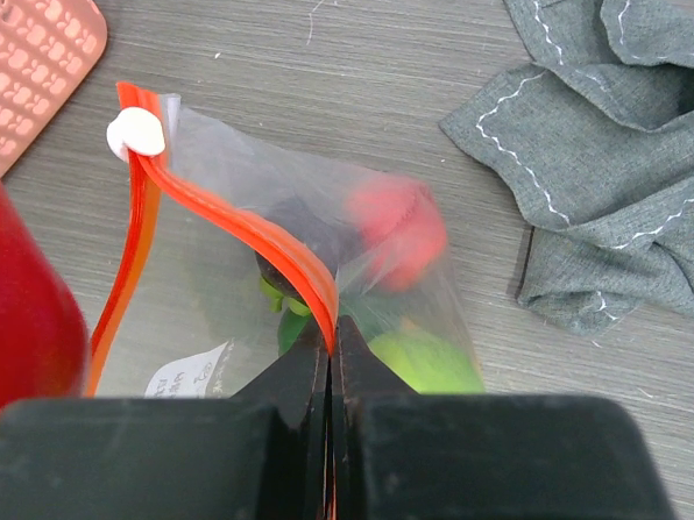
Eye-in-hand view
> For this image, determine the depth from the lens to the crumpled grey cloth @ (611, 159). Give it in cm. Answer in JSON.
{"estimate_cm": 33.2}
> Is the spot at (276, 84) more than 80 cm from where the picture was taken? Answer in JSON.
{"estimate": false}
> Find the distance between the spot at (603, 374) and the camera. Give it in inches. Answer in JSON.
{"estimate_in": 13.5}
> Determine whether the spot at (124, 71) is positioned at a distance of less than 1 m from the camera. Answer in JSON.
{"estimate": true}
